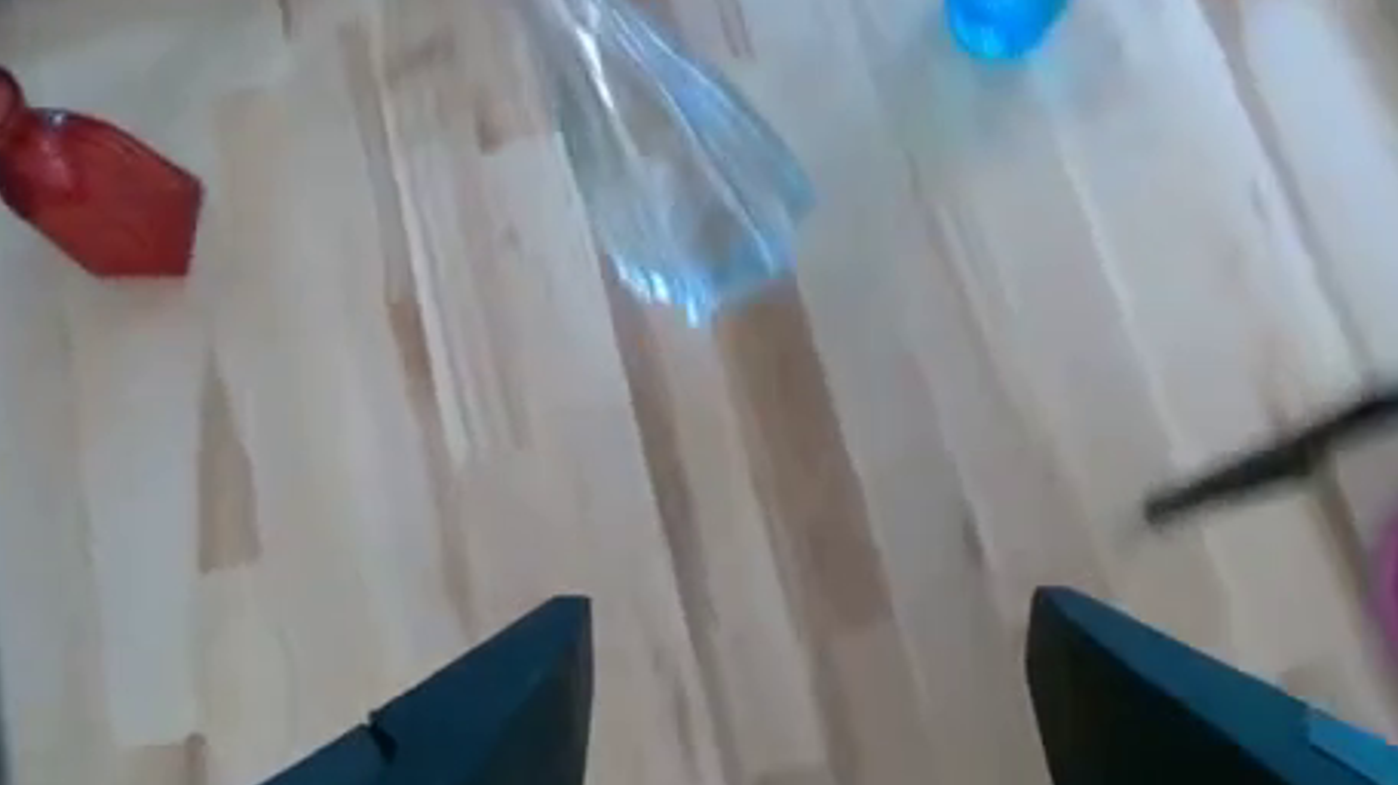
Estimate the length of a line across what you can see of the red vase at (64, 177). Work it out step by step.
True size ≈ 5.5 cm
Endpoints: (33, 225), (100, 122)
Size in pixels = √((100 − 33)² + (225 − 122)²) = 123 px
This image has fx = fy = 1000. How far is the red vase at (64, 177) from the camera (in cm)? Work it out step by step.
Depth = focal length × true size ÷ size in pixels = 1000 × 5.5 ÷ 123 = 44.7 cm
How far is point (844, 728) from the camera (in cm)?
41.5
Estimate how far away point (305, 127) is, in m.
0.50
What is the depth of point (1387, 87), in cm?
45.6
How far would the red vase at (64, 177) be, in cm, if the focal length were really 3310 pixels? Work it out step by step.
Depth = focal length × true size ÷ size in pixels = 3310 × 5.5 ÷ 123 = 148.0 cm
